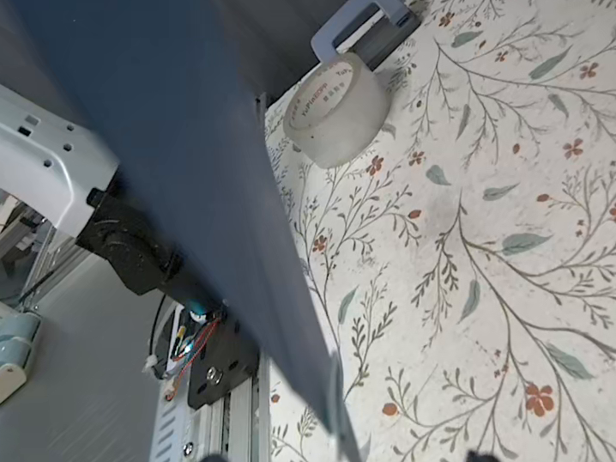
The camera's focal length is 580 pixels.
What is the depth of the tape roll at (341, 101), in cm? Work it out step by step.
Actual size ≈ 9.1 cm
Edges: (300, 147), (374, 73)
Size in pixels = √((374 - 300)² + (147 - 73)²) = 105 px
Depth = focal length · actual size / size in pixels = 580 · 9.1 / 105 = 50.3 cm
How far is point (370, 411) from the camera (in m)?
0.344
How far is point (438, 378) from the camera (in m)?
0.325
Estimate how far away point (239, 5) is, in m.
0.724
